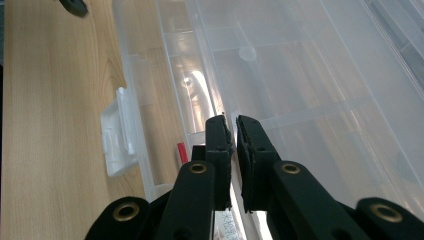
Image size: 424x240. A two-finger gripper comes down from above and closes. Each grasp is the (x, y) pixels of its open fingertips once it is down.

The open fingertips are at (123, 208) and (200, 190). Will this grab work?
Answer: No

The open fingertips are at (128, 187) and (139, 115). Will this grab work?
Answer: No

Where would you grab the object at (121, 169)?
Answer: [[94, 158], [170, 141]]

